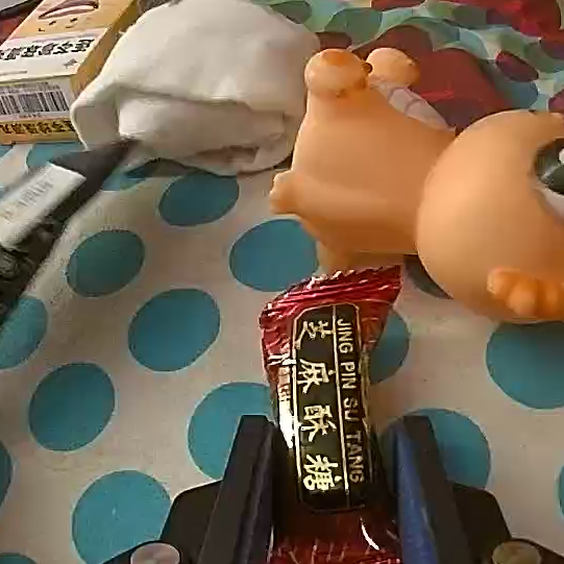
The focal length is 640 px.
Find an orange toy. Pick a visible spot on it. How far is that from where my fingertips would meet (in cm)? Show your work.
Where the fingertips would meet: at (340, 451), depth ≈ 12.9 cm
Orange toy: at (507, 212), depth ≈ 11.2 cm
Forward = object depth - fingertip depth = 11.2 - 12.9 = -1.7 cm
Right of the fingertips ≈ 3.0 cm
Down from the fingertips ≈ -4.8 cm
Total distance = √(forward² + right² + down²) = √((-1.7)² + 3.0² + (-4.8)²) = 5.9 cm
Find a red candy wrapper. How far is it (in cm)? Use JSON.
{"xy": [334, 518], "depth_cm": 11.0}
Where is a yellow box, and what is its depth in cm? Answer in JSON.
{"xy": [26, 84], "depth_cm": 19.0}
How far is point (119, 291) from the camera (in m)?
0.164
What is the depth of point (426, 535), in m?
0.083
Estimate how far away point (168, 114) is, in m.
0.163
